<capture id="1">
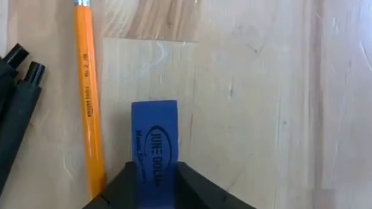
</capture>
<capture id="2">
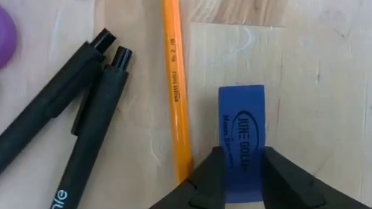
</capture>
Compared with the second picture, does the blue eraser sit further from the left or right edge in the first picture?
right
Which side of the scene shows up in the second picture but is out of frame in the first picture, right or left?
left
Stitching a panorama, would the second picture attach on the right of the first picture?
no
